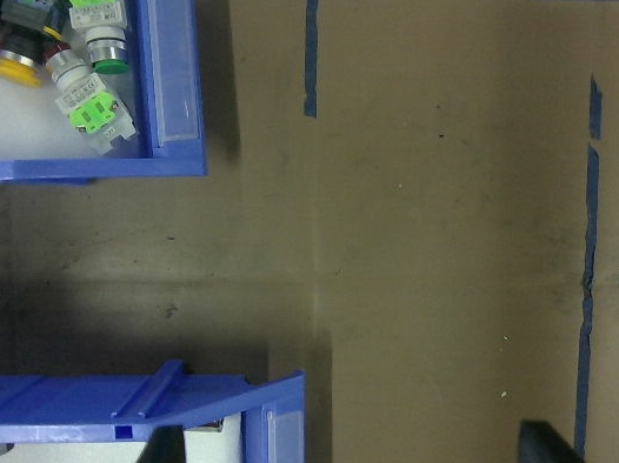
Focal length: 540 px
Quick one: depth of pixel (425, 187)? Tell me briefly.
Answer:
The distance from the camera to pixel (425, 187) is 0.453 meters.
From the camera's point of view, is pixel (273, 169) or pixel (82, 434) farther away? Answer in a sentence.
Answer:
Comparing pixel (273, 169) and pixel (82, 434), the more distant object is pixel (273, 169).
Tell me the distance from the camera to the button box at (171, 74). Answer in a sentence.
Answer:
Measured from the camera, the button box at (171, 74) is 0.360 meters away.
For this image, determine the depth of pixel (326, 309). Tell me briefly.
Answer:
The camera's distance to pixel (326, 309) comes out to 0.459 meters.
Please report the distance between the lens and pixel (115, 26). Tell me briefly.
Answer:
From the lens, pixel (115, 26) is about 0.398 meters away.
